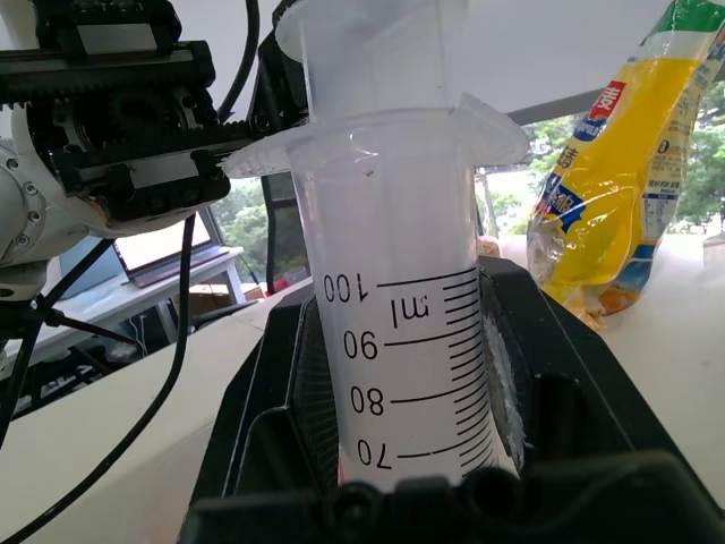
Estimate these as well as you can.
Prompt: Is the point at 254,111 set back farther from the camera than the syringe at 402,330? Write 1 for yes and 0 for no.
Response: 1

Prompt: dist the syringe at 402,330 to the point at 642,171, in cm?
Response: 32.0 cm or so.

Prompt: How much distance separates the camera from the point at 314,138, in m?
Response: The point at 314,138 sits about 0.074 m away.

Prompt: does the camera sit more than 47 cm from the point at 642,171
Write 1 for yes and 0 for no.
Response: 0

